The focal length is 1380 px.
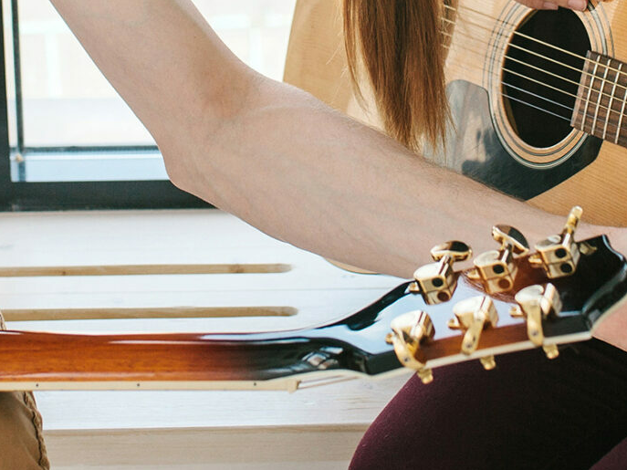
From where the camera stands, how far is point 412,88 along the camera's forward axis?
135cm

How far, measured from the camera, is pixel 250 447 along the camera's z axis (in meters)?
1.30

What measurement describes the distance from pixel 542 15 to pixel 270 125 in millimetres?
272

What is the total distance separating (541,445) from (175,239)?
787 millimetres

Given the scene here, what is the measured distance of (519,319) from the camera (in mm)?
771

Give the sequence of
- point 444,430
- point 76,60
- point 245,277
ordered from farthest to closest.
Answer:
point 76,60, point 245,277, point 444,430

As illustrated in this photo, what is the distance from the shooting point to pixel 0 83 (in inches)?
74.4

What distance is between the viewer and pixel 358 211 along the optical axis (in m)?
1.25

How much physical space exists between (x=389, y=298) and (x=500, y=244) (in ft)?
0.35

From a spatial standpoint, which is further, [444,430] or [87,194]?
[87,194]

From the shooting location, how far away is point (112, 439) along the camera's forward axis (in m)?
1.29

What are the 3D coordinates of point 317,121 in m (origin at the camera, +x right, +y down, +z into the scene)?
(0.00, -0.10, 1.28)

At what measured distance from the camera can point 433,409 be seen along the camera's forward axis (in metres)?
1.16

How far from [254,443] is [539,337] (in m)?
0.60

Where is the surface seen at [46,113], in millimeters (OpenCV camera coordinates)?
(-389, -176, 2001)

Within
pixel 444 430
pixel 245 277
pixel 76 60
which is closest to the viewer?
pixel 444 430

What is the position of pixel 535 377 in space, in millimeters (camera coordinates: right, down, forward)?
(186, 120, 1160)

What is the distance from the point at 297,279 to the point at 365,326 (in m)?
0.78

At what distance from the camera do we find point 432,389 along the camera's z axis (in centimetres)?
119

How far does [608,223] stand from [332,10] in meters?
0.45

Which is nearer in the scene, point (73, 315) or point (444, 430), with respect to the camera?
point (444, 430)

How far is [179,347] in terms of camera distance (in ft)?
2.96

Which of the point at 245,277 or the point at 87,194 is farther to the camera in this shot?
the point at 87,194
